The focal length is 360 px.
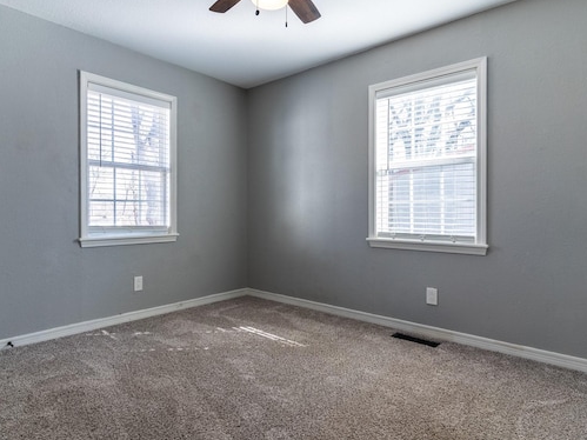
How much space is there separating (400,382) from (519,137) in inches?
73.1

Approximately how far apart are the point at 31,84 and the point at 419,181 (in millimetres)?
3156

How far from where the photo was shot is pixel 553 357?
255cm

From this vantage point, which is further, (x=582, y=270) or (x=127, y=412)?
(x=582, y=270)

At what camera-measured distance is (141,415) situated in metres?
1.73

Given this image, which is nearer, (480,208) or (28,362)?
(28,362)

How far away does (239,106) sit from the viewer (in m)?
4.25

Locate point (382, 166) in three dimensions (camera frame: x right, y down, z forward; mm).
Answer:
(788, -482, 3307)

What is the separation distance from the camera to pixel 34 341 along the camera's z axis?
2.58 m

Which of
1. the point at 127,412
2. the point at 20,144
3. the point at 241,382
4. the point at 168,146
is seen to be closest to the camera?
the point at 127,412

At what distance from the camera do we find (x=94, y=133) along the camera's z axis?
9.65 feet

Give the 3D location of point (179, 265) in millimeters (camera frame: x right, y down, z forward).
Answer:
(-1185, 466, 3627)

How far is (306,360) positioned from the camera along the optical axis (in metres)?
2.48

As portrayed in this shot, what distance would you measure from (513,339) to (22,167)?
12.4 ft

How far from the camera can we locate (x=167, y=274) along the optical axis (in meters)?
3.52

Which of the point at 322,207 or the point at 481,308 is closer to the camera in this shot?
the point at 481,308

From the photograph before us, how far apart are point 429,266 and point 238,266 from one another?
2169 mm

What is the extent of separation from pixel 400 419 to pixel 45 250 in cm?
269

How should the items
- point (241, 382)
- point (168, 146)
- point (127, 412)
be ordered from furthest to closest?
point (168, 146)
point (241, 382)
point (127, 412)

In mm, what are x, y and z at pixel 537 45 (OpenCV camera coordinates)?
(1635, -1185, 2580)

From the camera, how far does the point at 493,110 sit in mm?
2744

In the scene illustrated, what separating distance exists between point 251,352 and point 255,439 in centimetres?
99

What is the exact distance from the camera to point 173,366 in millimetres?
2294
